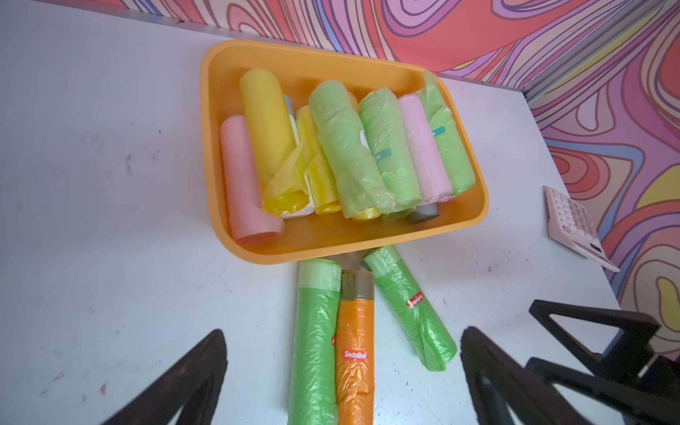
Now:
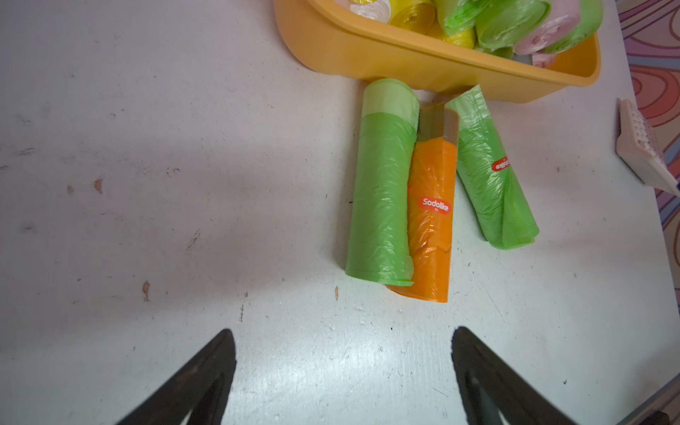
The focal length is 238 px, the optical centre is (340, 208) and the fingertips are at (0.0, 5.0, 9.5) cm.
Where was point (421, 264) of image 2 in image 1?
[344, 412]
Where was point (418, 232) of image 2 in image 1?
[342, 381]
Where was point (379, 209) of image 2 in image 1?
[306, 371]
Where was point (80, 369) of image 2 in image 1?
out of view
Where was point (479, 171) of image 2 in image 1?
[399, 306]
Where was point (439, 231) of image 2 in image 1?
[359, 377]
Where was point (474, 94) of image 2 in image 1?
[383, 251]
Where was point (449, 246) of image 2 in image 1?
[372, 386]
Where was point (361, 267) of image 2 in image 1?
[295, 422]
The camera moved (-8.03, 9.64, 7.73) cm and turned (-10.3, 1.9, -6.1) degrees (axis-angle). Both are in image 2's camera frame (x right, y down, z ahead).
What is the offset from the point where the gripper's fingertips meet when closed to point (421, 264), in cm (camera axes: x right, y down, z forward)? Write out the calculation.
Same point in image 1: (344, 412)
Lens distortion: small
Without the rotation = (344, 412) rotated by (10.3, -1.9, 6.1) degrees = (319, 346)
Parallax in x = 319 − 421 = -102 px
Pixels from centre = 319 − 340 = -21 px
Depth = (focal length × move right − pixels from centre × move ahead) ÷ parallax = (238 × (-8.03) − (-21) × 7.73) ÷ (-102) = (-1911.14 − (-162.33)) ÷ (-102) = -1748.81 ÷ (-102) = 17.1 cm
Right of the camera ≈ 5.9 cm
Down from the camera ≈ 3.8 cm
Offset = (right, down, depth) − fingertips = (5.9, 3.8, 17.1) − (0.0, 5.0, 9.5) = (5.9, -1.2, 7.6) cm
Would the fingertips close on that exact spot? no
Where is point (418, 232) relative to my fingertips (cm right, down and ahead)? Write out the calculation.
Same point in image 1: (342, 381)
Lens distortion: small
Without the rotation = (342, 381) rotated by (10.3, -1.9, 6.1) degrees = (320, 322)
Parallax in x = 320 − 418 = -98 px
Pixels from centre = 320 − 340 = -20 px
Depth = (focal length × move right − pixels from centre × move ahead) ÷ parallax = (238 × (-8.03) − (-20) × 7.73) ÷ (-98) = (-1911.14 − (-154.6)) ÷ (-98) = -1756.54 ÷ (-98) = 17.9 cm
Right of the camera ≈ 5.9 cm
Down from the camera ≈ 1.6 cm
Offset = (right, down, depth) − fingertips = (5.9, 1.6, 17.9) − (0.0, 5.0, 9.5) = (5.9, -3.4, 8.4) cm
Would the fingertips close on that exact spot? no
